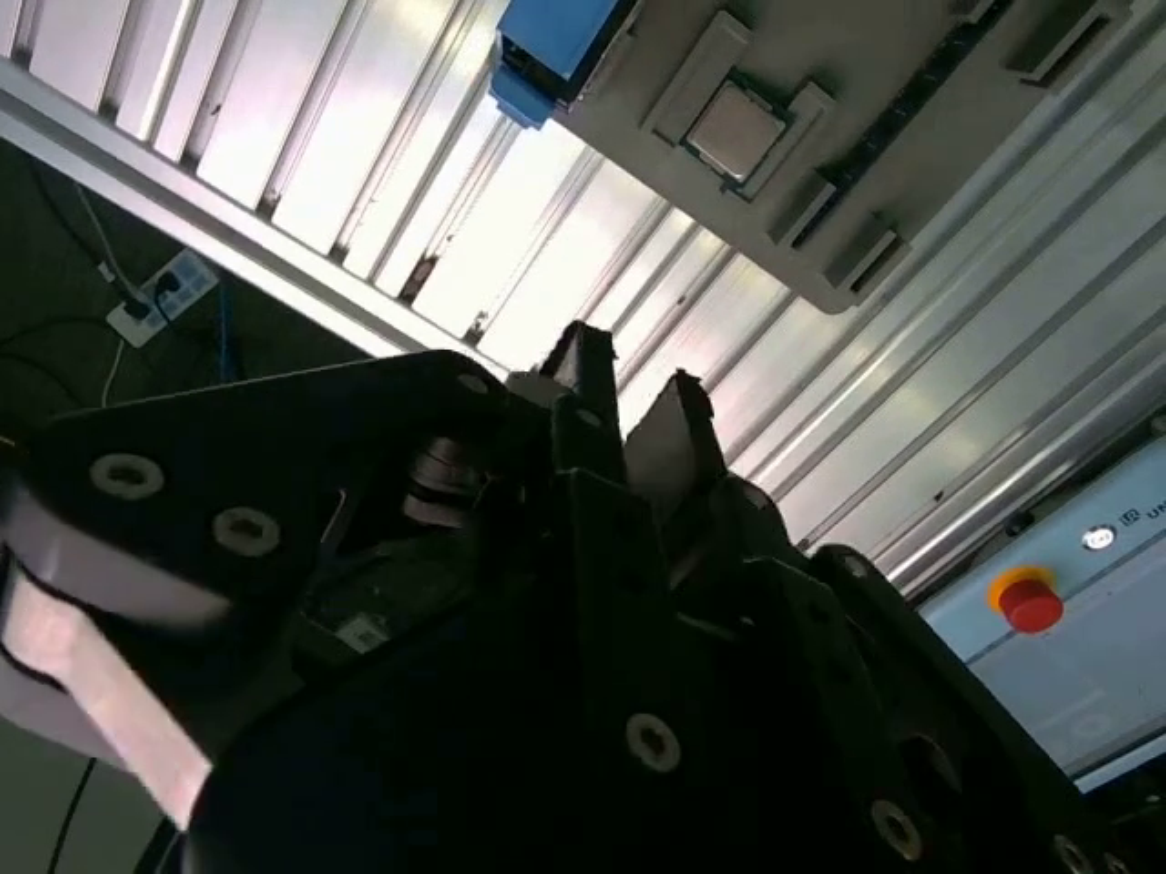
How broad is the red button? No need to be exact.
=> 3 cm
